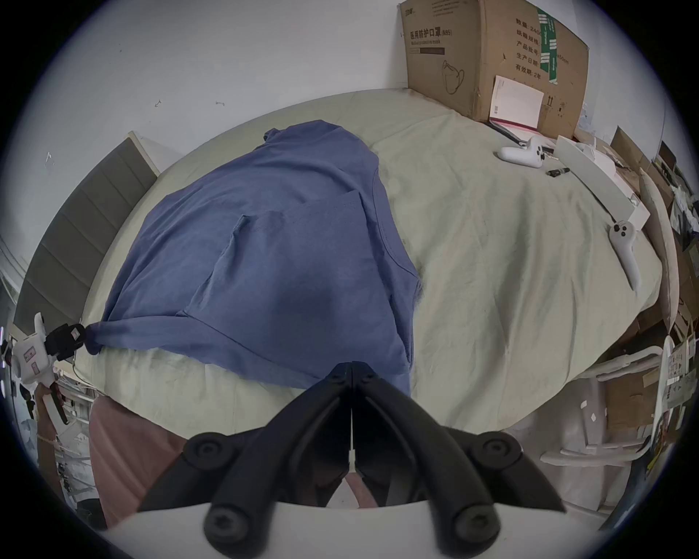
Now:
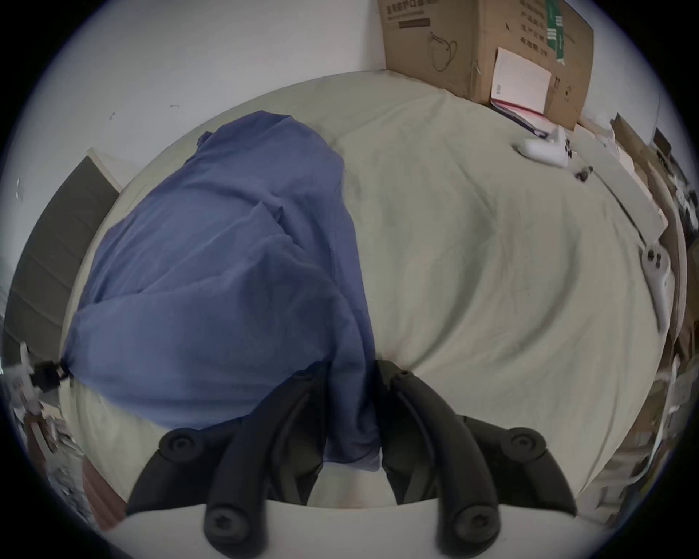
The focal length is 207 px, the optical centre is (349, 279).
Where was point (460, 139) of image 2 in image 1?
[454, 149]
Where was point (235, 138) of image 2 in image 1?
[299, 136]
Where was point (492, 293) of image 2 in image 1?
[458, 222]
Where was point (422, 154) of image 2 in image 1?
[426, 157]
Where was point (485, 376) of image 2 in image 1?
[455, 256]
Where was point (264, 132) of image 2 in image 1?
[321, 135]
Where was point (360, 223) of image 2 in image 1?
[387, 189]
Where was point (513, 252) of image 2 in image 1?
[475, 207]
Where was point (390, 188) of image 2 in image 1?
[404, 174]
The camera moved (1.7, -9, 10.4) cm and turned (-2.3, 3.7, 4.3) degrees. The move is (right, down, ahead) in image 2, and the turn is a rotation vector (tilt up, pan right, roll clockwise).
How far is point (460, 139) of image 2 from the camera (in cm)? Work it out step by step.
Match in image 1: (454, 149)
Lens distortion: too large to triangulate
Estimated depth ~ 18.9 cm
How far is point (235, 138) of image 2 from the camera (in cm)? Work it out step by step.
Match in image 1: (299, 136)
Lens distortion: too large to triangulate
Estimated depth ~ 21.6 cm
